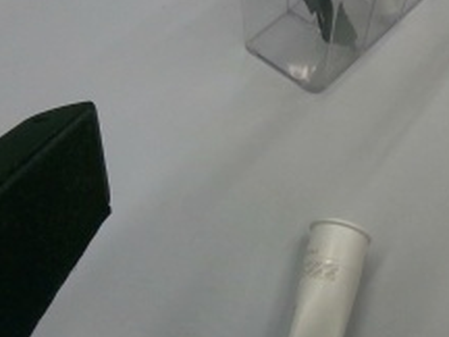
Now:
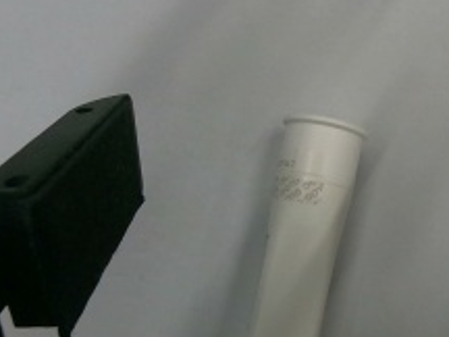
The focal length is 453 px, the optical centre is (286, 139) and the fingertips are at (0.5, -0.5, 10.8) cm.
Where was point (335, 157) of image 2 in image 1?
[349, 248]
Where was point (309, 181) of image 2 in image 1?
[329, 263]
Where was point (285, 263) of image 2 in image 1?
[308, 324]
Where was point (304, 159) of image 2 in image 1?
[326, 247]
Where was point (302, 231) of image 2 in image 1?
[322, 300]
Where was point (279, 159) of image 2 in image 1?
[306, 251]
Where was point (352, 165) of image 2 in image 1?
[361, 259]
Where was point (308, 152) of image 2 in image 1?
[329, 243]
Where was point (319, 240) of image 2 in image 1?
[335, 307]
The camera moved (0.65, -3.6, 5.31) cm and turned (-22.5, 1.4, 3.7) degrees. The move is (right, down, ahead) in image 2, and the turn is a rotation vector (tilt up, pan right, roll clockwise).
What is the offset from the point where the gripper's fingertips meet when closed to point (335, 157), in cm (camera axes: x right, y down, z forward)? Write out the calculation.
Match in image 1: (349, 248)
Lens distortion: small
Corrected for the turn = (349, 248) rotated by (22.5, -1.4, -3.7) degrees = (338, 64)
Parallax in y = 64 - 157 = -93 px
Pixels from centre = 64 - 139 = -75 px
Depth = (focal length × move down - pixels from centre × move ahead) / parallax = (453 × (-3.6) - (-75) × 5.31) / (-93) = (-1630.8 - (-398.25)) / (-93) = -1232.55 / (-93) = 13.3 cm
Right of the camera = (x - centre x) × depth / focal length = (335 - 286) × 13.3 / 453 = 1.4 cm
Down from the camera = (y - centre y) × depth / focal length = (157 - 139) × 13.3 / 453 = 0.5 cm
From the fingertips = (right, down, depth) - fingertips = (1.4, 0.5, 13.3) - (0.5, -0.5, 10.8) = (0.9, 1.0, 2.5) cm
Between the fingers? no
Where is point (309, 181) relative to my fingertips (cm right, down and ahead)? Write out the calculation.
Match in image 1: (329, 263)
Lens distortion: small
Corrected for the turn = (329, 263) rotated by (22.5, -1.4, -3.7) degrees = (319, 79)
Parallax in y = 79 - 181 = -102 px
Pixels from centre = 79 - 139 = -60 px
Depth = (focal length × move down - pixels from centre × move ahead) / parallax = (453 × (-3.6) - (-60) × 5.31) / (-102) = (-1630.8 - (-318.6)) / (-102) = -1312.2 / (-102) = 12.9 cm
Right of the camera = (x - centre x) × depth / focal length = (309 - 286) × 12.9 / 453 = 0.7 cm
Down from the camera = (y - centre y) × depth / focal length = (181 - 139) × 12.9 / 453 = 1.2 cm
From the fingertips = (right, down, depth) - fingertips = (0.7, 1.2, 12.9) - (0.5, -0.5, 10.8) = (0.2, 1.7, 2.1) cm
Between the fingers? no
